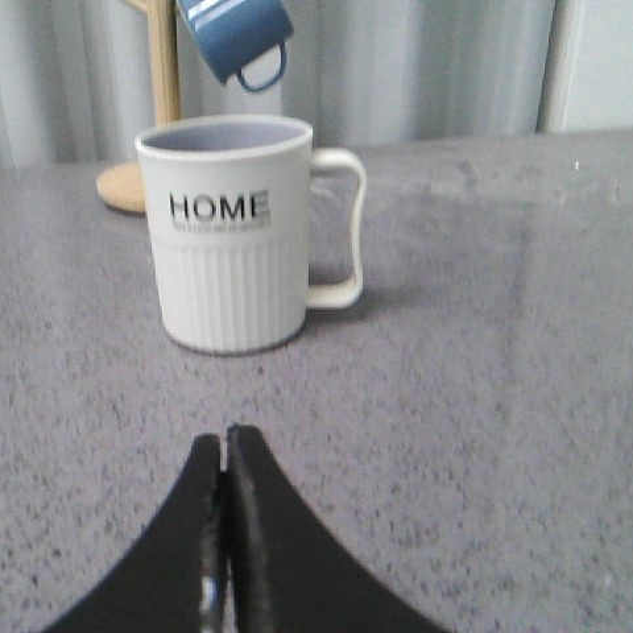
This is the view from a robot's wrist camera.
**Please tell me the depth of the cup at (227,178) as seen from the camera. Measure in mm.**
259 mm

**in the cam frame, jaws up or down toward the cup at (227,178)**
up

